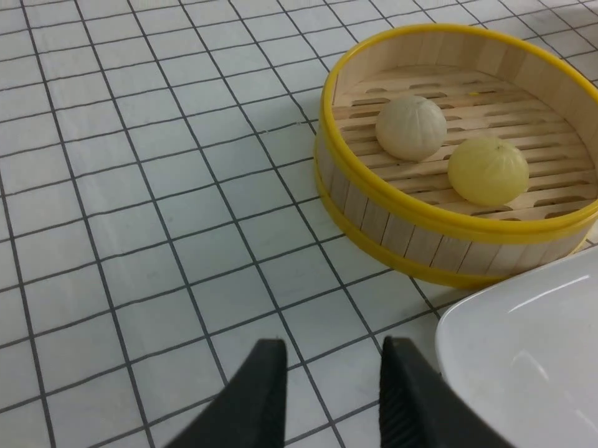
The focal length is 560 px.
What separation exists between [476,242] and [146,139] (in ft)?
0.886

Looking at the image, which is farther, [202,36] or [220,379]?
[202,36]

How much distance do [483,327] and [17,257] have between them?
0.306 m

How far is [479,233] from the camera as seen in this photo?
34.2 cm

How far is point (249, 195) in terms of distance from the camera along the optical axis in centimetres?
42.5

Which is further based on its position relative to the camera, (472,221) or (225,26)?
(225,26)

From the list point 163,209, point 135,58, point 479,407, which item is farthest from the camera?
point 135,58

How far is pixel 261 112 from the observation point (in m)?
0.485

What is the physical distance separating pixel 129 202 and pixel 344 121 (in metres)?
0.172

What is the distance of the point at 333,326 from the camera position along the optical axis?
35.9cm

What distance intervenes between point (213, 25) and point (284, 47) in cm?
7.7

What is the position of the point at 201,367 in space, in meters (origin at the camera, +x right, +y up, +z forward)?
(-0.058, -0.086, 0.338)

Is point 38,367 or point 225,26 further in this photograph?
point 225,26

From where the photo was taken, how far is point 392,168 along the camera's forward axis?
0.414m

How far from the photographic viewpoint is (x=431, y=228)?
35.1 centimetres

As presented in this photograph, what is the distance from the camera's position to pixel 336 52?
547mm

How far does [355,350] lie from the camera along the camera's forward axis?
349 millimetres

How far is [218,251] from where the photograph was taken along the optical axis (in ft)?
1.287

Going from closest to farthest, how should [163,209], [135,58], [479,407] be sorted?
[479,407] < [163,209] < [135,58]

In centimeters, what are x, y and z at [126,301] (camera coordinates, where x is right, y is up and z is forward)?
(-11.0, -5.0, 36.4)

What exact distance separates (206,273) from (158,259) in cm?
3.5

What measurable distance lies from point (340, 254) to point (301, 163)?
3.65 inches

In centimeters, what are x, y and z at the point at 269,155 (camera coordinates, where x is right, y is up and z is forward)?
(-2.4, 5.5, 45.3)
